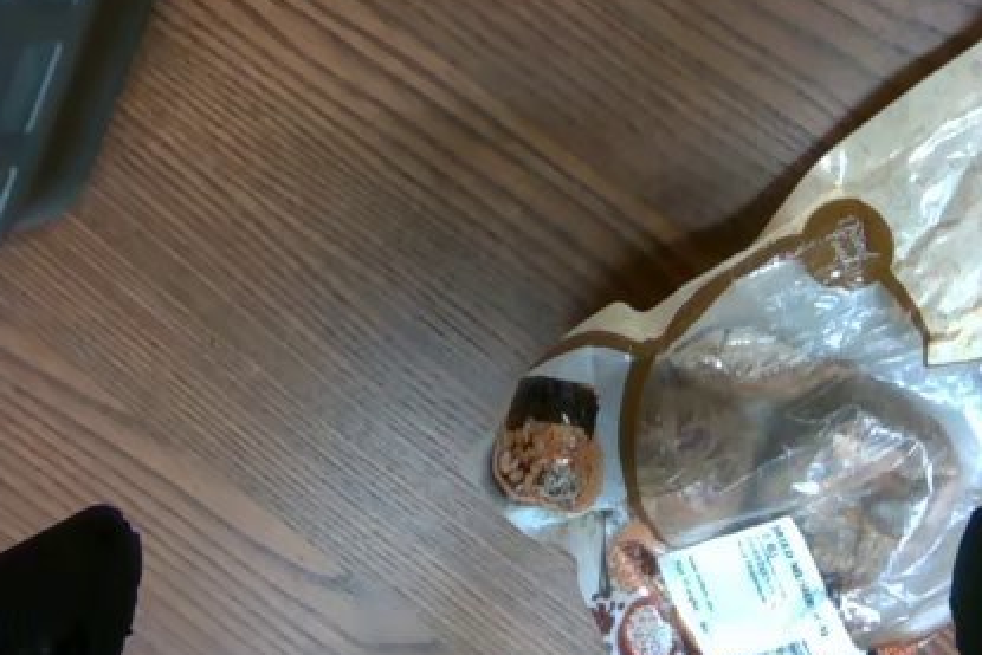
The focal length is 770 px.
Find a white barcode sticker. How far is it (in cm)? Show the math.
Location: (758, 613)
Endpoints: (700, 640), (819, 581)
Apparent size = √((819 − 700)² + (640 − 581)²) = 133 px
True size ≈ 3.7 cm
Depth = focal length × true size ÷ apparent size = 770 × 3.7 ÷ 133 = 21.4 cm
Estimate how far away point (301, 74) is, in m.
0.233
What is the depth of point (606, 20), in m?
0.212
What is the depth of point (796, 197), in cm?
20.2
